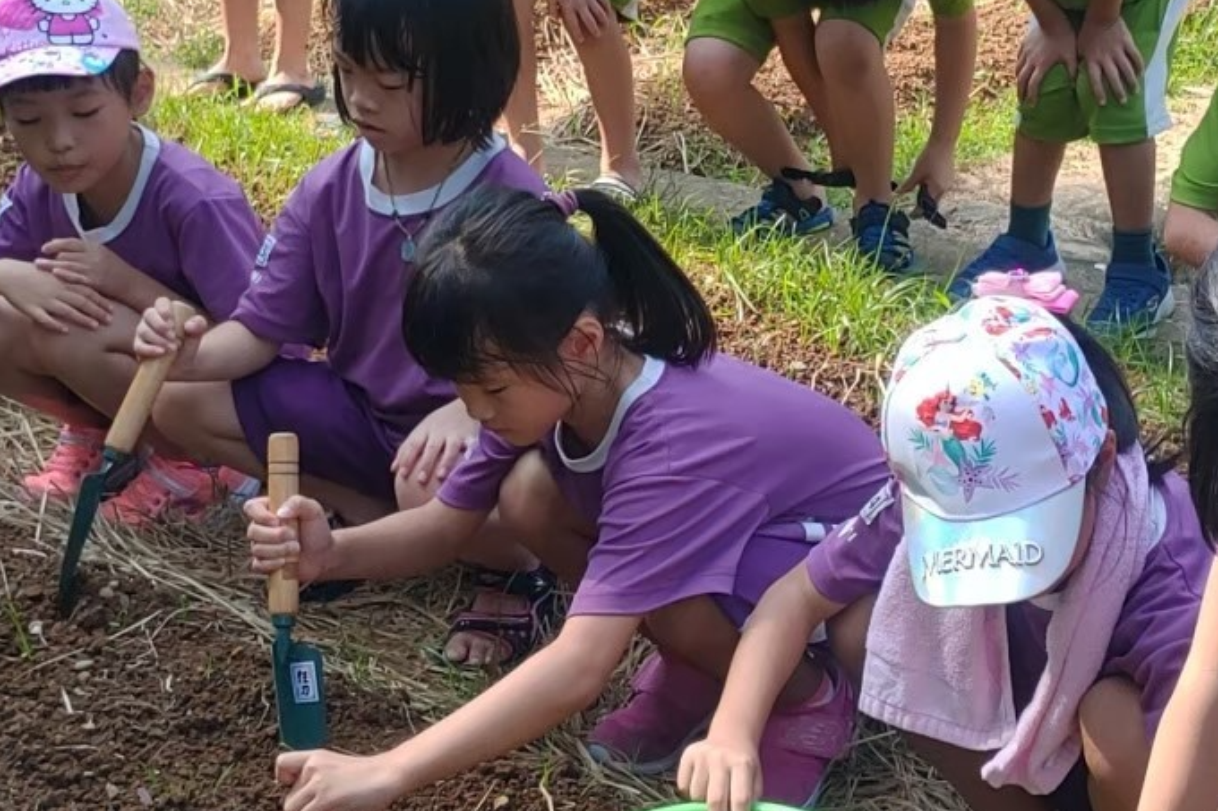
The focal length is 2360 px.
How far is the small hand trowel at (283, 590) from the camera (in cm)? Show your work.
Opposite edges: (283, 433), (303, 751)
Real size ≈ 37.7 cm
Apparent size = √((303 - 283)² + (751 - 433)²) = 319 px
Depth = focal length · real size / apparent size = 2360 · 37.7 / 319 = 278.9 cm
